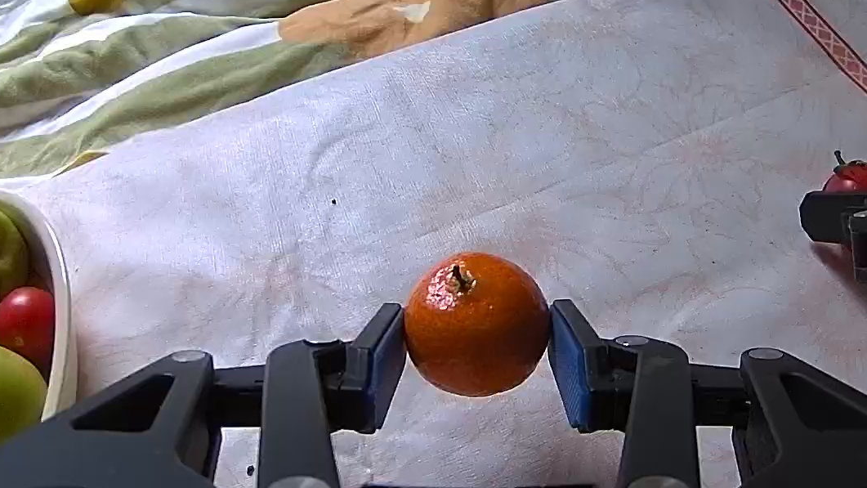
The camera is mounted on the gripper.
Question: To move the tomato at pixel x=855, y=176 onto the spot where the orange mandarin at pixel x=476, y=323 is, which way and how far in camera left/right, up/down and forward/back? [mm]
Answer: 142 mm left, then 33 mm down, then 65 mm back.

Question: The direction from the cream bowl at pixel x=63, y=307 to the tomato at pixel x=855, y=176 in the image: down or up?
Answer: Up.

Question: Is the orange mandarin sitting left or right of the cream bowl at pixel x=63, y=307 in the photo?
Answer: Right.

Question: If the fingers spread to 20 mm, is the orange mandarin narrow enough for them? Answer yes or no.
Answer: No.

